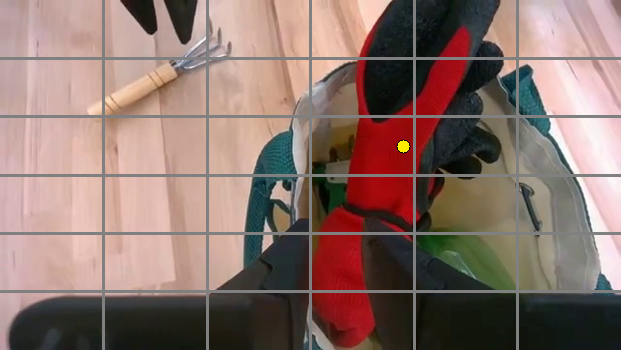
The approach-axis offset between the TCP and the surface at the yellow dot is 5.1 centimetres.
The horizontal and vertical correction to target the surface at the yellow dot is 3.5 centimetres right and 1.6 centimetres up.
